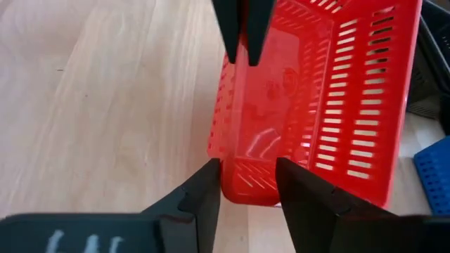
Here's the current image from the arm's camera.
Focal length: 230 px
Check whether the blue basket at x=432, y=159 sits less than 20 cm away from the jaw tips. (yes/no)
No.

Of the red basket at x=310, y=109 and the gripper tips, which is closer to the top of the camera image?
The red basket at x=310, y=109.

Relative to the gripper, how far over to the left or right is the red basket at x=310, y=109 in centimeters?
Right: 5.3 cm.

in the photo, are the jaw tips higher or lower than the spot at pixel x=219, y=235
Higher.

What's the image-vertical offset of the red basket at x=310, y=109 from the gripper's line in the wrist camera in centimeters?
Up: 0.9 cm.

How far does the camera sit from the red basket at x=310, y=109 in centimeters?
17.3 cm.

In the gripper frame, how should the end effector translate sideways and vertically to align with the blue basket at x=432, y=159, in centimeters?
Right: 20.3 cm and down: 5.6 cm.

